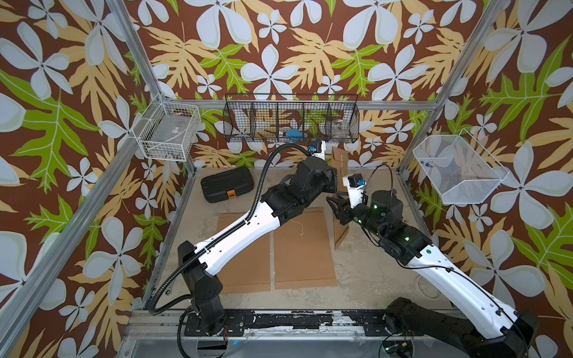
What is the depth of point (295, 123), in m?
1.016
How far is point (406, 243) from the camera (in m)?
0.503
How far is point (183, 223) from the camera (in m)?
1.028
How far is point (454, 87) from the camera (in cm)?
88.3
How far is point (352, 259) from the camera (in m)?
0.913
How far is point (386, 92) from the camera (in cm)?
92.2
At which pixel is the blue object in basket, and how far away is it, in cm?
(294, 135), 95.3 cm
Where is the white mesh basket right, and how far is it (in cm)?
(455, 163), 86.8 cm
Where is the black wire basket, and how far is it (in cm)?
(283, 119), 98.9 cm
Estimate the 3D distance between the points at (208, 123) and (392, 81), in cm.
82.8
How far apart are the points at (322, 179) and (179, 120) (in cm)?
76.7
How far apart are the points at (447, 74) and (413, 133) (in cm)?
28.3
